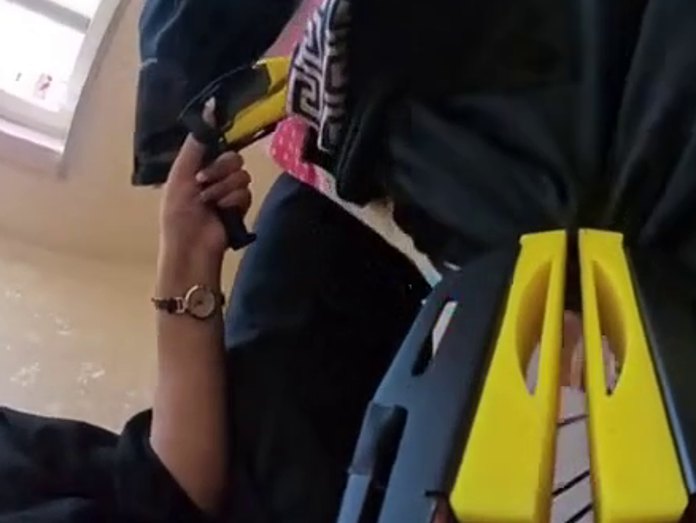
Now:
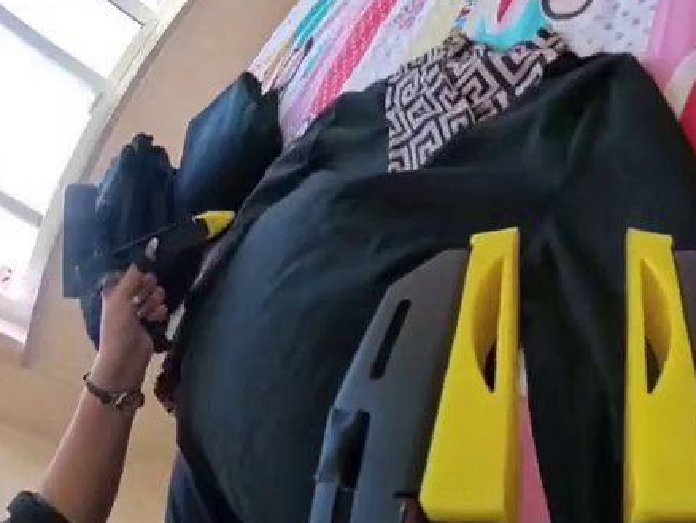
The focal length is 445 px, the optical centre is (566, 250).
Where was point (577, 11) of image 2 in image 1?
out of view
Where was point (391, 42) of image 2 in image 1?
out of view
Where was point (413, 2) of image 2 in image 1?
out of view
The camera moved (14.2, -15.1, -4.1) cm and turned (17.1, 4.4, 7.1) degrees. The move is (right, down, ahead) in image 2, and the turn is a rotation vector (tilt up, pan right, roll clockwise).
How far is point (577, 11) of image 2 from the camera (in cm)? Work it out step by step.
Same point in image 1: out of view, so can't triangulate
Estimated depth: about 37.4 cm
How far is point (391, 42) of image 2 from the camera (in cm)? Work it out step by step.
Same point in image 1: out of view, so can't triangulate
Estimated depth: about 51.8 cm
